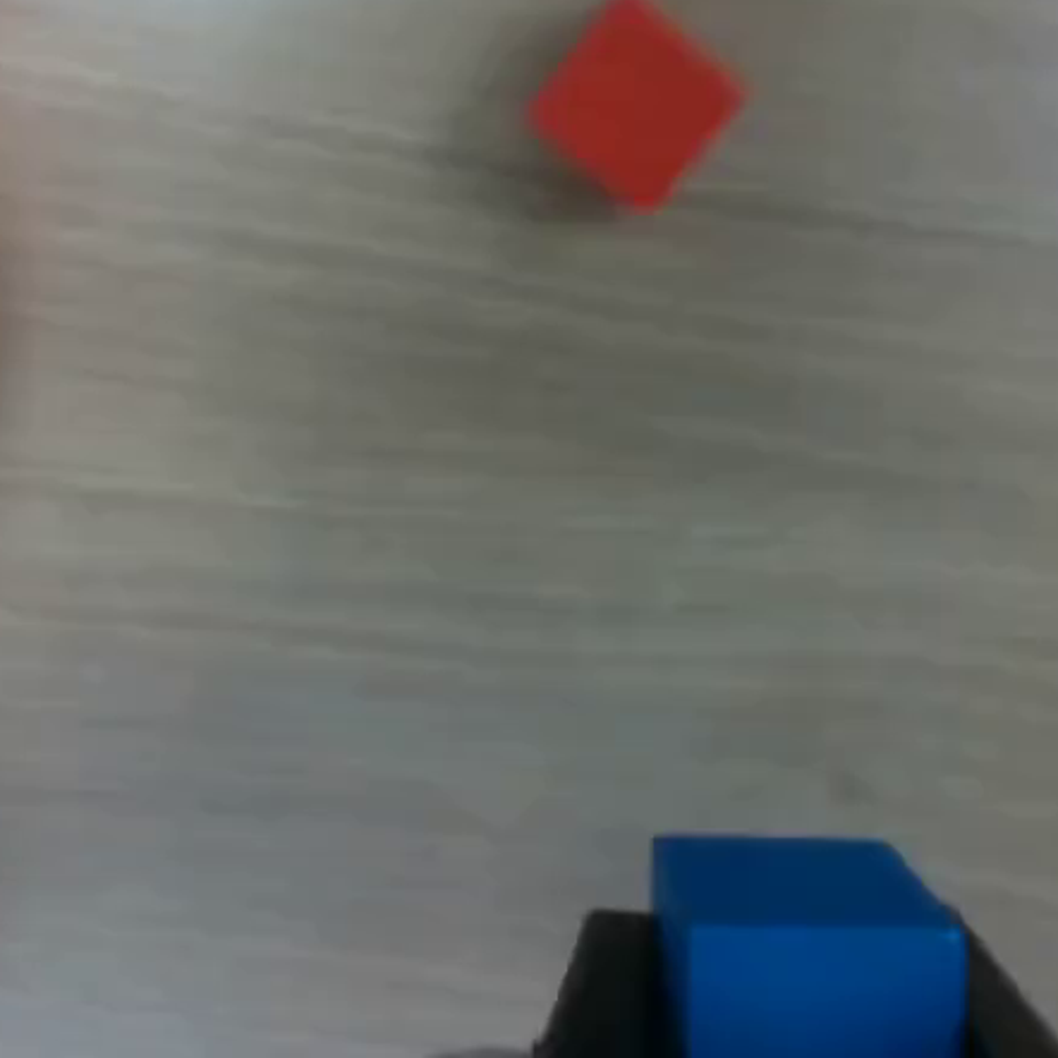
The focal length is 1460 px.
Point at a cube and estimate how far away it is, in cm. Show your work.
Location: (635, 101)
Edge pixels: (583, 169), (688, 38)
Size in the image = √((688 - 583)² + (169 - 38)²) = 168 px
Actual size ≈ 2.5 cm
Depth = focal length × actual size / size in the image = 1460 × 2.5 / 168 = 21.7 cm
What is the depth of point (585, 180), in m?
0.258
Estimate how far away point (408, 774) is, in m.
0.290
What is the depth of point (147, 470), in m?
0.275
